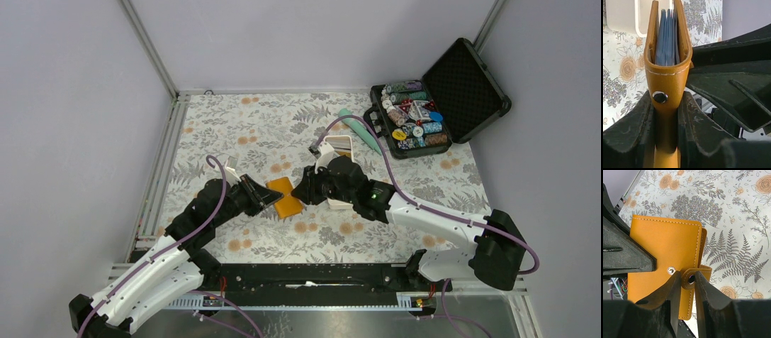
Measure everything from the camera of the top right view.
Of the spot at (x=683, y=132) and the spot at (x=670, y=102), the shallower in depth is the spot at (x=683, y=132).
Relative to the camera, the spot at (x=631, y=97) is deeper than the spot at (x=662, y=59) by 31.4 cm.
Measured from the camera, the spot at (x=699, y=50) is 18.4 cm away.
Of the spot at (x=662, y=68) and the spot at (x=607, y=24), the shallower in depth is the spot at (x=662, y=68).
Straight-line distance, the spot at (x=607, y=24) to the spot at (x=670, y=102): 28.0 cm.
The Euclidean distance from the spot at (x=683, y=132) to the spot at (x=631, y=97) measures 35.0 cm.
